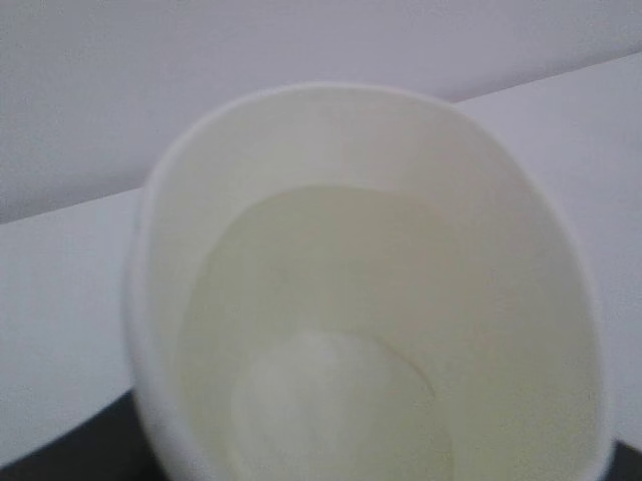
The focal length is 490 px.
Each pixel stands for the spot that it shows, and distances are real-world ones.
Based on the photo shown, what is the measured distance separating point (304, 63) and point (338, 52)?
0.030m

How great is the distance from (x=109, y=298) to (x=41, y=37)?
15.4 cm

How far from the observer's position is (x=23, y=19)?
27.3cm

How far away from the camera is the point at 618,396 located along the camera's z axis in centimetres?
22.4

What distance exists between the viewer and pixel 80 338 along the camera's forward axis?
0.248 metres

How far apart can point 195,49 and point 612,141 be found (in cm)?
34.7

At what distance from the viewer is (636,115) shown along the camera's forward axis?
46.4cm

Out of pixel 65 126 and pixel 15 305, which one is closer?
pixel 15 305

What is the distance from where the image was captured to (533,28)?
0.484 m

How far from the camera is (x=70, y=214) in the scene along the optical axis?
0.330 meters

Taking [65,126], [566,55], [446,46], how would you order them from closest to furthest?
[65,126]
[446,46]
[566,55]

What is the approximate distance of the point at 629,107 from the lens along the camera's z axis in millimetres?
478

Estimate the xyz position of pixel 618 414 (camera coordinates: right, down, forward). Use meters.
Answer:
(0.129, 0.083, 0.216)

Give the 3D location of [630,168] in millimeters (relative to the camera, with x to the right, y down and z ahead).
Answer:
(240, -43, 387)

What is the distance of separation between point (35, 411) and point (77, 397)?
0.017 metres

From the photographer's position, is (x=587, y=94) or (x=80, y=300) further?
(x=587, y=94)

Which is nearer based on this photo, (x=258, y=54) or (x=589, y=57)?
(x=258, y=54)

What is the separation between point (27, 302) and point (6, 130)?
0.112 m

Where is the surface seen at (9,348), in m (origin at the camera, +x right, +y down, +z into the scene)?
(-0.151, 0.060, 0.242)

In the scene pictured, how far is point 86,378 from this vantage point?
0.751 ft

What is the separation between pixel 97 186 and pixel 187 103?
0.088 m

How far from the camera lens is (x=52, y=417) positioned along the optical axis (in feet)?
0.698

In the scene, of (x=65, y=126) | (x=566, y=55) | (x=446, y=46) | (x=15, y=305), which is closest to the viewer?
(x=15, y=305)
